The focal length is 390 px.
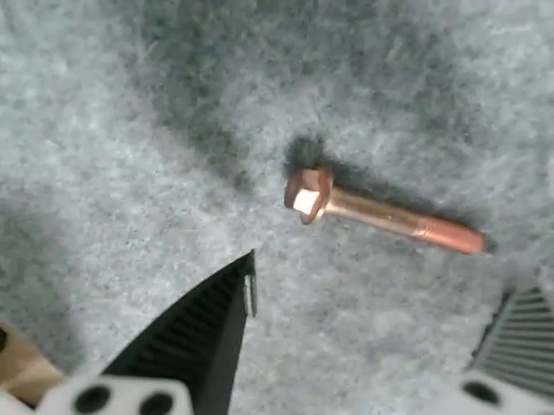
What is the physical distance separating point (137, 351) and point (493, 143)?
0.127 metres

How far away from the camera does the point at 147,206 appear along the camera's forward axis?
0.134 m

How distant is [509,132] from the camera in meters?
0.132

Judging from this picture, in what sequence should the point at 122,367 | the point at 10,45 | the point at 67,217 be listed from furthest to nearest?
the point at 67,217
the point at 10,45
the point at 122,367

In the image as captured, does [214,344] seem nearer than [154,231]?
Yes

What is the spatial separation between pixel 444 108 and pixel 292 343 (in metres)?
0.106

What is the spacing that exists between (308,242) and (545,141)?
3.50 inches

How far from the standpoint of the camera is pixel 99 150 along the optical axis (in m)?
0.126

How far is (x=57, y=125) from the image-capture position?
0.401ft

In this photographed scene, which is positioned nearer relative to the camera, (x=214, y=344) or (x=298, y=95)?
(x=214, y=344)

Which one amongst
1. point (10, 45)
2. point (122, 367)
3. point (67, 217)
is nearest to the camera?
point (122, 367)

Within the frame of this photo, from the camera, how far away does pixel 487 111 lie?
0.424 feet

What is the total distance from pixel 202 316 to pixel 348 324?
7.6 centimetres

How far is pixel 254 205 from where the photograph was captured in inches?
5.35

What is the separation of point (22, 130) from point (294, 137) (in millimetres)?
86

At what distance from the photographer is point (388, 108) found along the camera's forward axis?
12.7cm

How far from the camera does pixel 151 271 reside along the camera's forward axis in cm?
14.3

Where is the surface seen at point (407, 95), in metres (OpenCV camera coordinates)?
(0.042, -0.035, 0.125)

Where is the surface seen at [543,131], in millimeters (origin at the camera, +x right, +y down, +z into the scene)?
(91, -25, 133)

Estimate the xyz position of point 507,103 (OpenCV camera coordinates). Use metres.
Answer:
(0.076, -0.034, 0.129)

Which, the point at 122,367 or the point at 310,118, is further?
the point at 310,118

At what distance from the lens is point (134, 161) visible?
12.7cm

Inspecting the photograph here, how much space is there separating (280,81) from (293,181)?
0.105 ft
